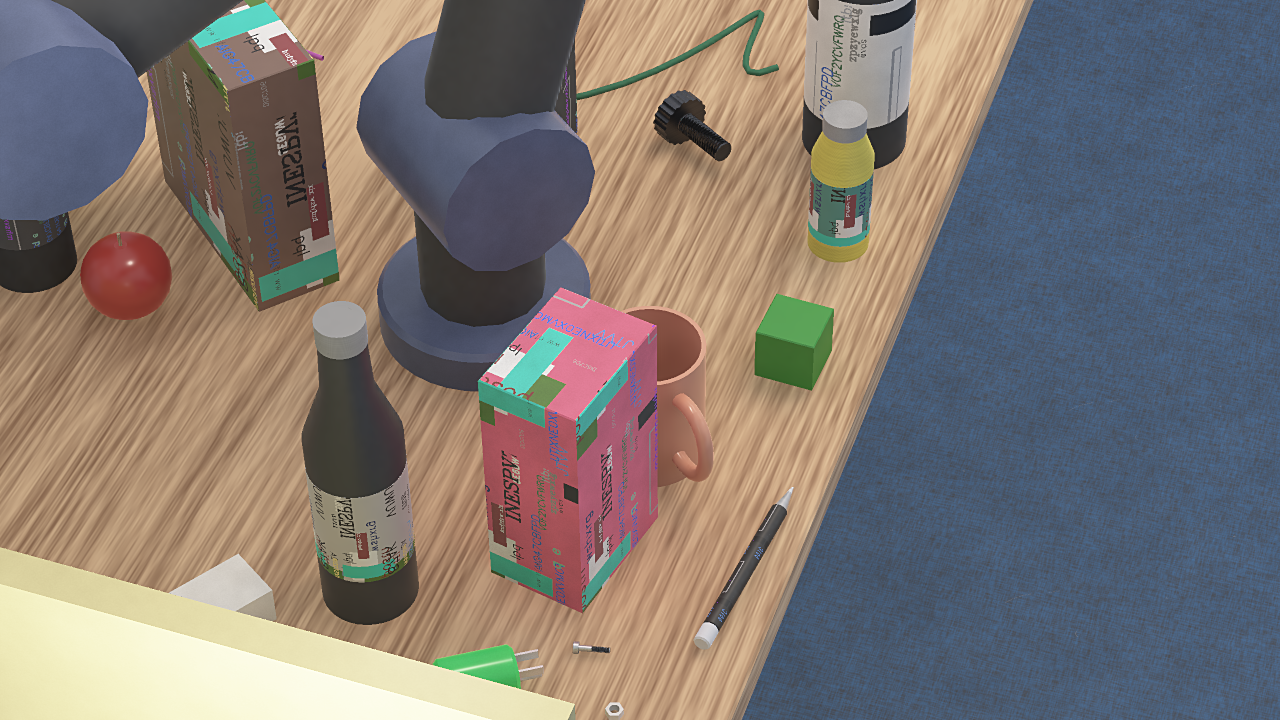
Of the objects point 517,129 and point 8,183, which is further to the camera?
point 517,129

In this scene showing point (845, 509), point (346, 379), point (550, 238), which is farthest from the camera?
point (845, 509)

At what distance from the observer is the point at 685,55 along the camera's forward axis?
208.4cm

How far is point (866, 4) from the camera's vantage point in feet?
6.195

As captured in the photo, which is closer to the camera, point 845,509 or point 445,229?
point 445,229

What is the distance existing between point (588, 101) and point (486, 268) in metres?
0.324

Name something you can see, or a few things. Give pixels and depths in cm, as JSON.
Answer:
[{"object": "bottle", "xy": [841, 184], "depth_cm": 187.5}]

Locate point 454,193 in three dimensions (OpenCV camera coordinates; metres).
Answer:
(-0.115, -0.103, 1.707)

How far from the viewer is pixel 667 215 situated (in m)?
1.962

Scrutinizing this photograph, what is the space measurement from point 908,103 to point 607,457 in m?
0.473

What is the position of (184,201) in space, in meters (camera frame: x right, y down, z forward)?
(-0.324, -0.113, 1.963)

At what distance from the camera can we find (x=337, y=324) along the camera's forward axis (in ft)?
5.088

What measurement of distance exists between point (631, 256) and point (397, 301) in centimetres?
18.0

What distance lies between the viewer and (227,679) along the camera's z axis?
1.259m

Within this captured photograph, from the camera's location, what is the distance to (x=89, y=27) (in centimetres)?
144.4

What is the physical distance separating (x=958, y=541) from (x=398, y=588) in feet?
4.142

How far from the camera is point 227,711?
127.7cm

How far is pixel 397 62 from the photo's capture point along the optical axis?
1.768 meters
